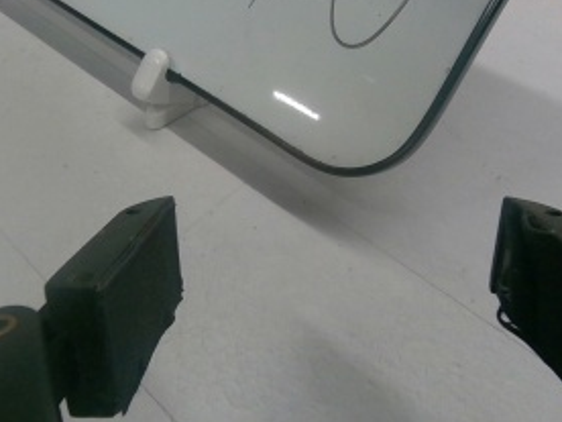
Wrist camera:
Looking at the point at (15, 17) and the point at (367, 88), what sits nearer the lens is the point at (367, 88).
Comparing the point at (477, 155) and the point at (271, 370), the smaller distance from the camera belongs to the point at (271, 370).
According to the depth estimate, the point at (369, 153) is 15.2 cm from the camera.
